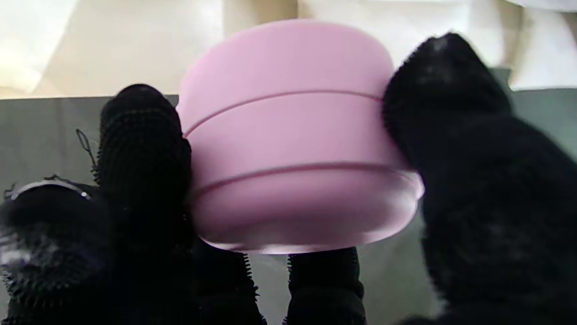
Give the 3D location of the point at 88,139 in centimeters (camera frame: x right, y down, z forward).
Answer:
(-25.9, -3.0, 43.1)

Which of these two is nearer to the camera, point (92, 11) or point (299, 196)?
point (299, 196)

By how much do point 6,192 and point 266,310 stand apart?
1.353 feet

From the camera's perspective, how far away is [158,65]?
18.34 inches

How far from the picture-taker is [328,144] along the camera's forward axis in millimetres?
83

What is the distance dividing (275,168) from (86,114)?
0.436 m

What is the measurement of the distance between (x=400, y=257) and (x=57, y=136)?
0.599 meters

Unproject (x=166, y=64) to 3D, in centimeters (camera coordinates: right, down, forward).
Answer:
(-16.7, -13.4, 47.1)

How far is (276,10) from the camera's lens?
1.797 feet

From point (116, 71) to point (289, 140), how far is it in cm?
43.7

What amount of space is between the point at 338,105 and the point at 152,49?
44.3 cm

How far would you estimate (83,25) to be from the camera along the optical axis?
41.6cm

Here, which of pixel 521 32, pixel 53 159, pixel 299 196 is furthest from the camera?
pixel 521 32

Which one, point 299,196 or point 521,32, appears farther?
point 521,32

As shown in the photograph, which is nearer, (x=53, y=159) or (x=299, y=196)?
(x=299, y=196)

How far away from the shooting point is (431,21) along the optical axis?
2.159 feet

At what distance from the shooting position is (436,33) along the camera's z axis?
2.189ft

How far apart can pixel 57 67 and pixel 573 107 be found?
963 millimetres

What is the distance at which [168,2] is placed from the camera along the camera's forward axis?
0.465 meters

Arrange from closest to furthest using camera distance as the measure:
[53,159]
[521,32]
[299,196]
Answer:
1. [299,196]
2. [53,159]
3. [521,32]

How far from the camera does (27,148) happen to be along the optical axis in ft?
1.305

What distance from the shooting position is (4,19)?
362 mm

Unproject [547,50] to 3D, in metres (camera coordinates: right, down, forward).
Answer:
(0.479, -0.212, 0.758)
